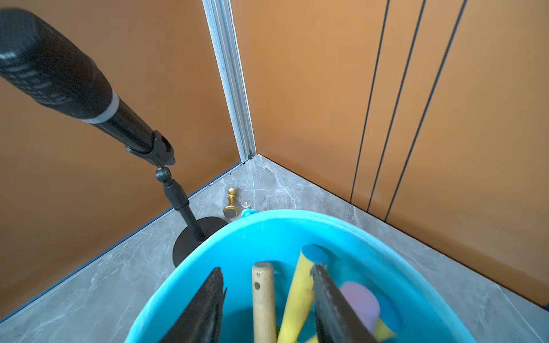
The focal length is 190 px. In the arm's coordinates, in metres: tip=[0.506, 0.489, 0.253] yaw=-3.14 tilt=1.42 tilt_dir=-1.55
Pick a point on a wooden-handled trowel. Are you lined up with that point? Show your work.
Wooden-handled trowel: at (263, 296)
Where the gripper would land if it went straight down: below the image
Error right in the image ≈ -0.018 m
Error up in the image ≈ 0.037 m
Image right, in the arm's axes = (cos(yaw), sin(yaw)) = (cos(-3.14), sin(-3.14)) = (-1.000, -0.002)
Image up, in the arm's axes = (-sin(yaw), cos(yaw)) = (0.002, -1.000)
Move = error right × image right + error up × image up = -0.018 × (-1.000, -0.002) + 0.037 × (0.002, -1.000) = (0.018, -0.037) m
Goal = tip + move = (0.506, 0.489) + (0.018, -0.037) = (0.524, 0.452) m
Distance to move = √(0.018² + (-0.037)²) = 0.041 m
Lined up (within 0.02 m)? 0.041 ≥ 0.02, so no
